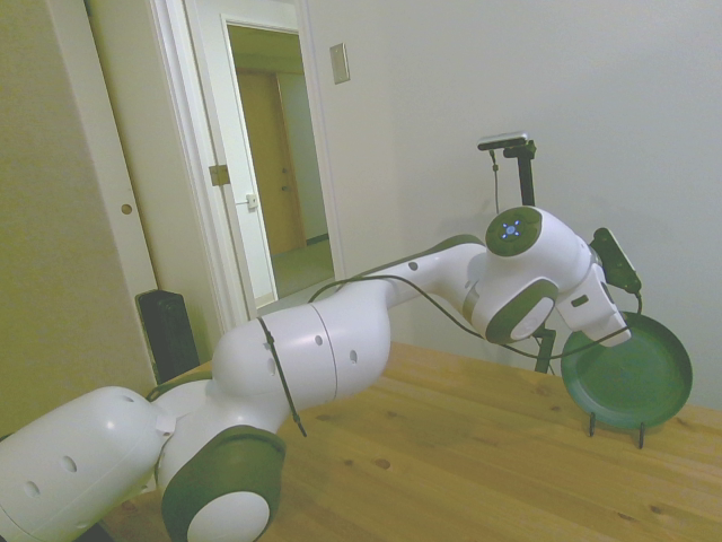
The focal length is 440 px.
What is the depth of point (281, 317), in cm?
43.9
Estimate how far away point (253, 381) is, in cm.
40.6
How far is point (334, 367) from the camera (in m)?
0.431
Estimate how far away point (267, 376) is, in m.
0.409
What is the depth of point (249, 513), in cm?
37.6
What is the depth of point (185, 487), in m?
0.364
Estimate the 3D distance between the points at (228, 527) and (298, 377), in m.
0.134
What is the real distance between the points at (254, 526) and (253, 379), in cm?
12.5
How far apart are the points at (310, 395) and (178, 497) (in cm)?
13.8
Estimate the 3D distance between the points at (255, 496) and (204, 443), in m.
0.064
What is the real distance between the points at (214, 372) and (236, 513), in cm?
12.4
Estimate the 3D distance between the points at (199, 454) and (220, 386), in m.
0.062
